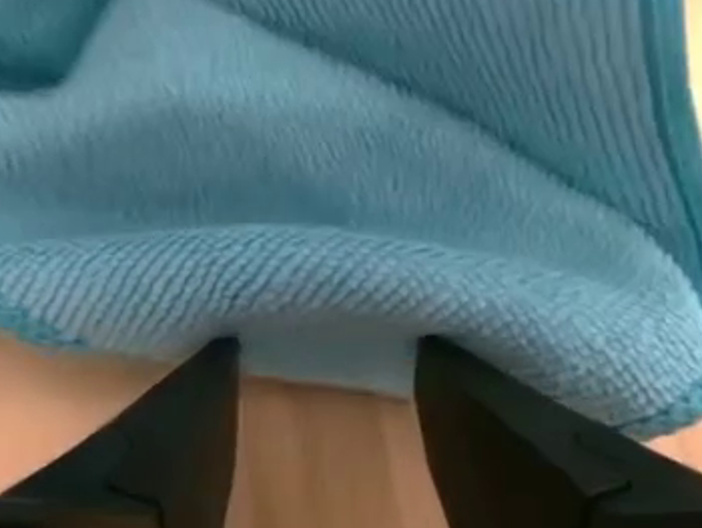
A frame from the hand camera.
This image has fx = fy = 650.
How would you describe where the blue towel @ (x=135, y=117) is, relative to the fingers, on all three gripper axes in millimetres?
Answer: Left 35 mm; up 38 mm; forward 14 mm
